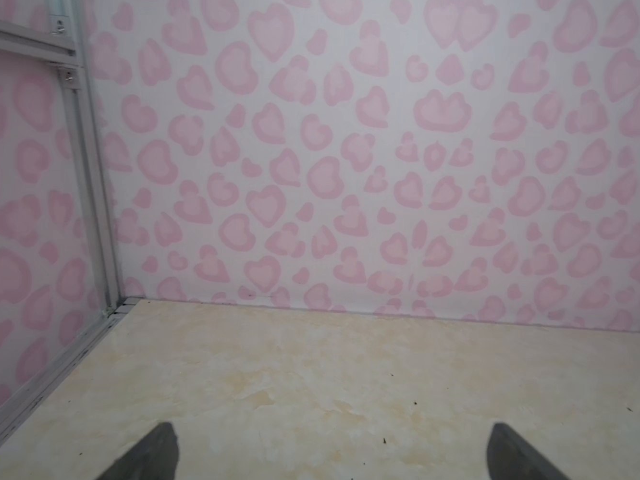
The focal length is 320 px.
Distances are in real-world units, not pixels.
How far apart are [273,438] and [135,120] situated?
1.728 ft

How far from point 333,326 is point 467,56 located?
1.635 feet

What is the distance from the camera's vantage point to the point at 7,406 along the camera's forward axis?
44.1 cm

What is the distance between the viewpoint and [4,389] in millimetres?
448

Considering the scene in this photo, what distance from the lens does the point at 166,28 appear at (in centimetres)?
53.6

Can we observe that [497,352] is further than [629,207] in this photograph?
No

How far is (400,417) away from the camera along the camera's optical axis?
41.9 cm

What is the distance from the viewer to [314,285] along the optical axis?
2.180 feet

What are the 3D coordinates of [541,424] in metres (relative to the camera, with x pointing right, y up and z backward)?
(0.306, -0.238, -0.424)

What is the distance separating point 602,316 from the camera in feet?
2.265

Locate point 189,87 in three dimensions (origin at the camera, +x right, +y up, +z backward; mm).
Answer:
(-217, 237, -560)

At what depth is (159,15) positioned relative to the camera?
531mm

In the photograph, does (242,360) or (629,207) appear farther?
(629,207)

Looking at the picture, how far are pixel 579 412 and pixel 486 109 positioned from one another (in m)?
0.475

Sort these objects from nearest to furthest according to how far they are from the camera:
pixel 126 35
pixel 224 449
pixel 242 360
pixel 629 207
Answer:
pixel 224 449
pixel 242 360
pixel 126 35
pixel 629 207

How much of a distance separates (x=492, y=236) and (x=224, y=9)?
608mm

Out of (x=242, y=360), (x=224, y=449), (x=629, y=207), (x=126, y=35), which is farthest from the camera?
(x=629, y=207)

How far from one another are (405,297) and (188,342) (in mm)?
426

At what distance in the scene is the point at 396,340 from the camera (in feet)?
1.879

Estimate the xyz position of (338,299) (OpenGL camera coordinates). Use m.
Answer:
(0.038, -0.118, -0.673)

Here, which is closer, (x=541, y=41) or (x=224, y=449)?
(x=224, y=449)

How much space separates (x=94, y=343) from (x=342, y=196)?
1.602ft

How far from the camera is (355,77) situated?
0.559 m
